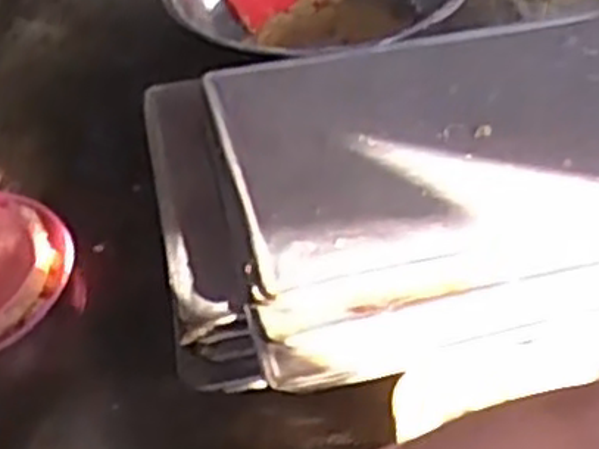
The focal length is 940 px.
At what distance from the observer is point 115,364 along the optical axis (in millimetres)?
785

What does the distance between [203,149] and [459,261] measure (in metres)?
0.269

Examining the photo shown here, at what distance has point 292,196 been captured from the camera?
2.509 ft

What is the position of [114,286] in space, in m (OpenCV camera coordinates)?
(-0.162, 0.055, 0.856)

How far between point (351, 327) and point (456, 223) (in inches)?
4.92

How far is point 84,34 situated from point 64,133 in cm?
19.5

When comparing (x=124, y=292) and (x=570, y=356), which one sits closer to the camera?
(x=570, y=356)

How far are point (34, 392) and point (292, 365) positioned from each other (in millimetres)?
218

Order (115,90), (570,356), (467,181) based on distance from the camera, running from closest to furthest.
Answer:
(570,356) < (467,181) < (115,90)

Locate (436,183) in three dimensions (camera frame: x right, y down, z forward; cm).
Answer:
(11.3, -3.4, 77.3)

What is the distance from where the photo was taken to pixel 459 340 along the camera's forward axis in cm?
67.1

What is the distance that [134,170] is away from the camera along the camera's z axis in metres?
0.956

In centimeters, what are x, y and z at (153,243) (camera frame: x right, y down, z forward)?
(-13.1, 1.8, 88.3)

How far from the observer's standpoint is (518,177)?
766 mm

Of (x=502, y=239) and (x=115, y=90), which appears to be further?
(x=115, y=90)

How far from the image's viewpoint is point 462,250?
0.707 metres

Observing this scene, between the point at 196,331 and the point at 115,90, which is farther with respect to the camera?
the point at 115,90

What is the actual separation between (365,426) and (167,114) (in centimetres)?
36.5

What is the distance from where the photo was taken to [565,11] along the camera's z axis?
2508 millimetres

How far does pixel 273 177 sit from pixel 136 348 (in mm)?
183

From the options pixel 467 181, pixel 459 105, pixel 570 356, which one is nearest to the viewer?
pixel 570 356

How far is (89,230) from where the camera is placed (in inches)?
35.07

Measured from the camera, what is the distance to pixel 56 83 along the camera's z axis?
3.562 feet
